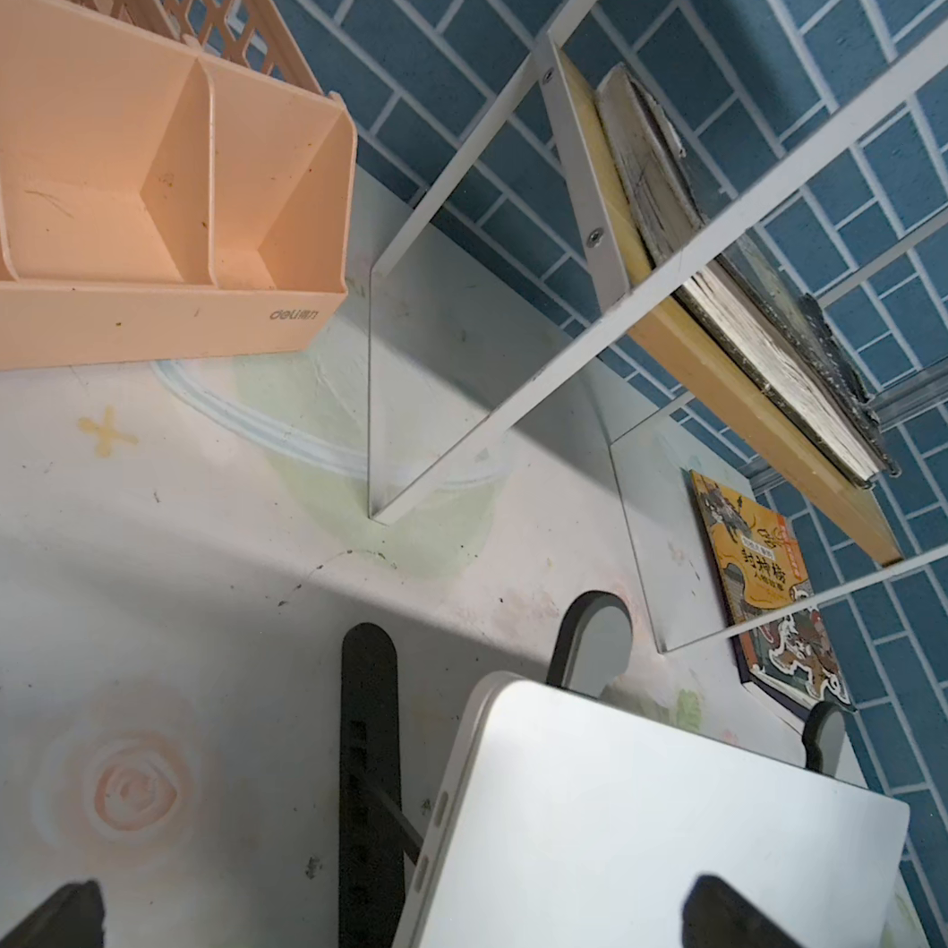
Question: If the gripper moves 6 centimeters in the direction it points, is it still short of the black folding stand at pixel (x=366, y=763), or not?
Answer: yes

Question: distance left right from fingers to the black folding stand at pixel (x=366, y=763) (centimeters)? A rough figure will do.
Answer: 1 centimeter left

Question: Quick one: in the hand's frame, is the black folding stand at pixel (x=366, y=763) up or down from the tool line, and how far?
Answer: 10.3 centimeters down

